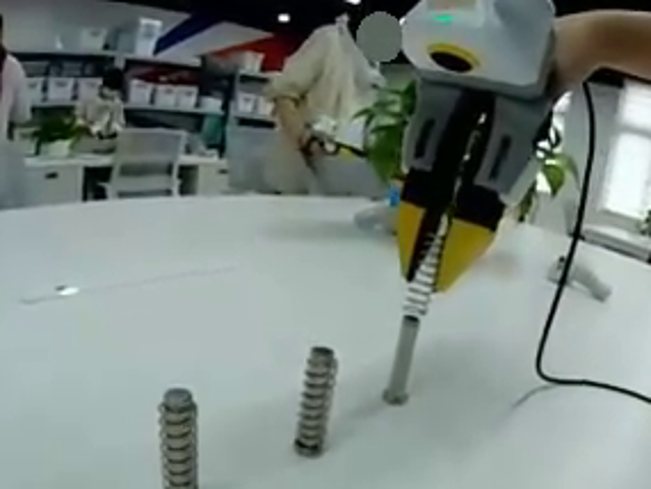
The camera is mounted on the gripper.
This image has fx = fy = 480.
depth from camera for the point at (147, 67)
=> Roughly 514.2 cm from the viewpoint.
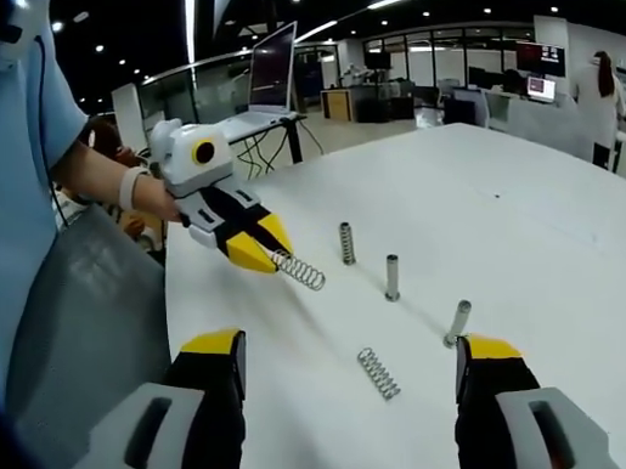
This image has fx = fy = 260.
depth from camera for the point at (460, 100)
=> Roughly 349.7 cm from the viewpoint.
